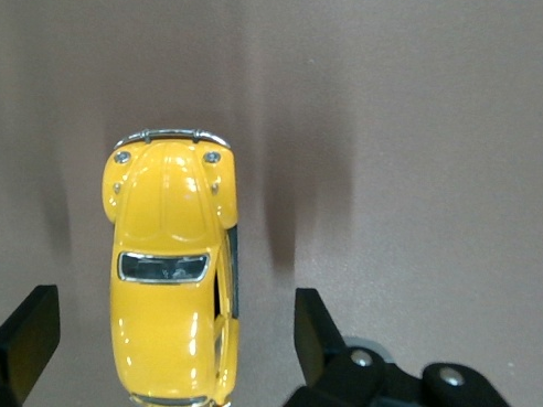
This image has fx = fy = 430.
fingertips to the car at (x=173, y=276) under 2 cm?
no
